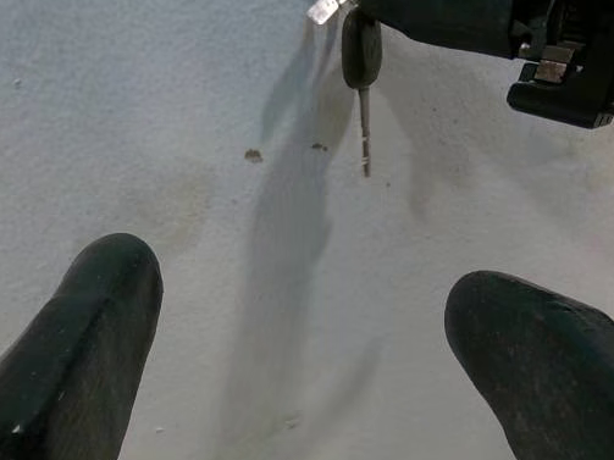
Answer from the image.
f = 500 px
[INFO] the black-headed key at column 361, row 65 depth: 0.236 m
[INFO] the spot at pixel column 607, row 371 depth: 0.066 m
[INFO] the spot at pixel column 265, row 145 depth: 0.248 m
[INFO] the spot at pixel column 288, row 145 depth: 0.252 m
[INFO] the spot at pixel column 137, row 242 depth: 0.096 m
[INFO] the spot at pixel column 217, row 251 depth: 0.262 m
